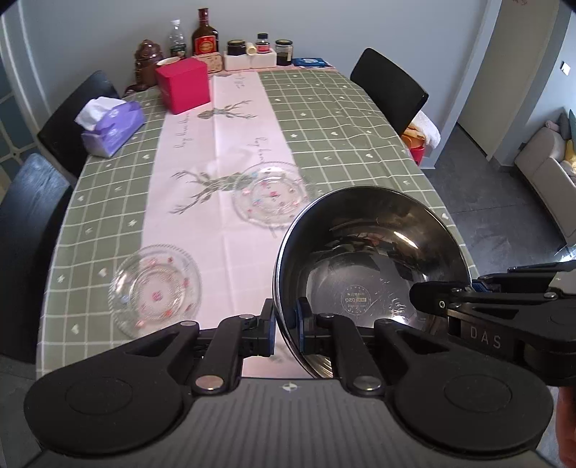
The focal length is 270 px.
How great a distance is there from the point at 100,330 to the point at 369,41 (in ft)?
4.308

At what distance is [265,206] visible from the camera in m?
0.468

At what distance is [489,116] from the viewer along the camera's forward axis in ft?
5.958

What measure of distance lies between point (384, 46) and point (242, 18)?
2.057 feet

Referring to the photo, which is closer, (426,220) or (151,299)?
(426,220)

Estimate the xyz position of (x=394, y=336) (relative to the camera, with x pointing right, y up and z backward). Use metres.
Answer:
(0.036, -0.033, -0.083)

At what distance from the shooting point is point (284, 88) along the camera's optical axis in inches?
29.50

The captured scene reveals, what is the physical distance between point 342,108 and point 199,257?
1.879ft

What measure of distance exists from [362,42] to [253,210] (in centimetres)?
98.2

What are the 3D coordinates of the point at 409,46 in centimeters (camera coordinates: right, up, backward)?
(56.4, 90.4, -91.3)

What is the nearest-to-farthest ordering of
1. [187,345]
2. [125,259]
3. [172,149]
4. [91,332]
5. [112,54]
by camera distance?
[187,345] < [91,332] < [125,259] < [172,149] < [112,54]

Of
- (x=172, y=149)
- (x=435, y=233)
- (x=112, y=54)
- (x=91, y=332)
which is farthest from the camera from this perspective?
(x=112, y=54)

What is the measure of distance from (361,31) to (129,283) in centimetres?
119.9

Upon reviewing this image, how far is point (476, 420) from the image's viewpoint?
1.46 inches

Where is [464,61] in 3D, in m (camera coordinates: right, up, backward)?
(0.945, 0.963, -0.962)

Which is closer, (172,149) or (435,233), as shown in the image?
(435,233)

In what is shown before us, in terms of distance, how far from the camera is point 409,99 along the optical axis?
59.9 cm

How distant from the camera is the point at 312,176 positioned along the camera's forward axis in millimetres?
518

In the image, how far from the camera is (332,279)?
19.6 cm

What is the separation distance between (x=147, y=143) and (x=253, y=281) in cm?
45.3

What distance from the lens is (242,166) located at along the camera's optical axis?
0.520 metres

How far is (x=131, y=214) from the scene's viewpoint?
1.450ft

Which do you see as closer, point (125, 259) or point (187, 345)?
point (187, 345)
